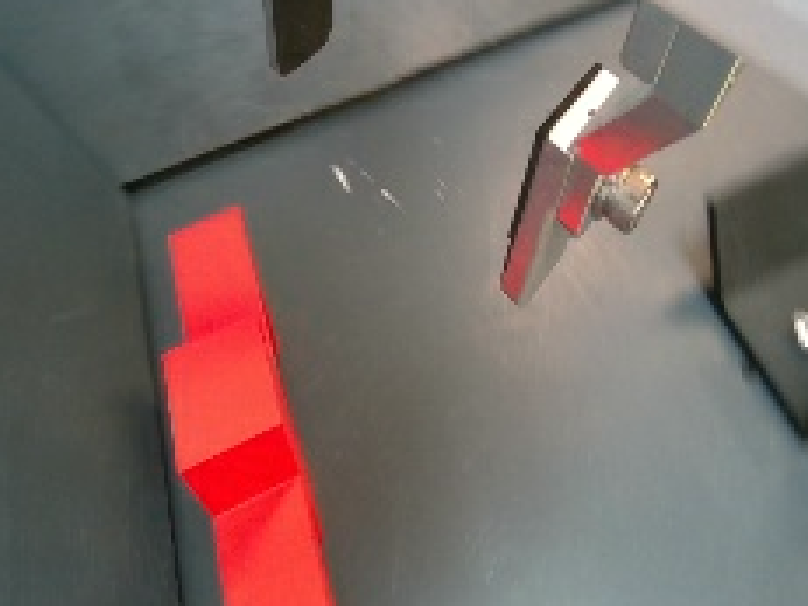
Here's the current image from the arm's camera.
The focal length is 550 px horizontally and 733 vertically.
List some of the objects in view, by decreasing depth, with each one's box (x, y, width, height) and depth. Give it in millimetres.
- red plastic block: [168, 207, 108, 147], 220 mm
- red plastic block: [164, 319, 137, 196], 154 mm

